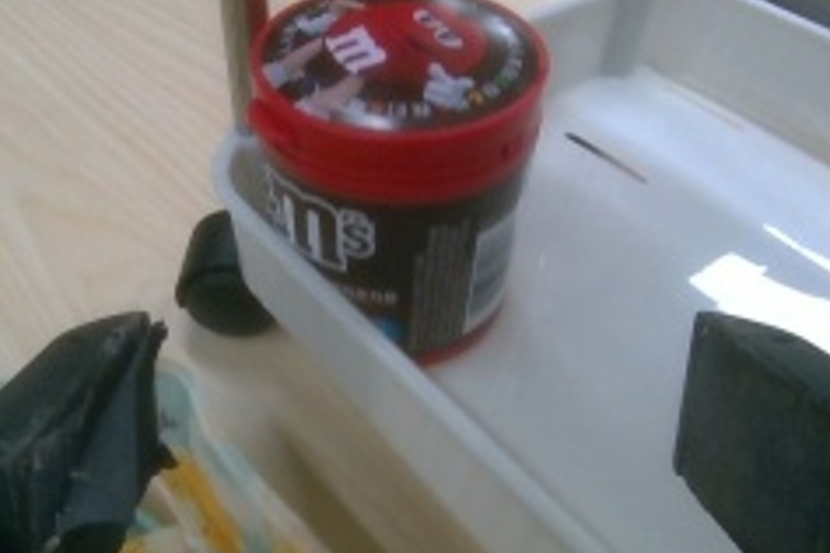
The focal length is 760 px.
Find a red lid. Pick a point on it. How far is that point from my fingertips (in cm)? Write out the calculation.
Where the fingertips would meet: pixel (409, 348), depth ≈ 11.2 cm
Red lid: pixel (397, 68), depth ≈ 15.7 cm
Ahead = object depth − fingertip depth = 15.7 − 11.2 = 4.5 cm
Right of the fingertips ≈ 0.1 cm
Down from the fingertips ≈ -5.5 cm
Straight-line distance = √(ahead² + right² + down²) = √(4.5² + 0.1² + (-5.5)²) = 7.1 cm
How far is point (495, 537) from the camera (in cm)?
15.6
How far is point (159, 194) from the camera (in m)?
0.306
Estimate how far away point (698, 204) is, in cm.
25.1
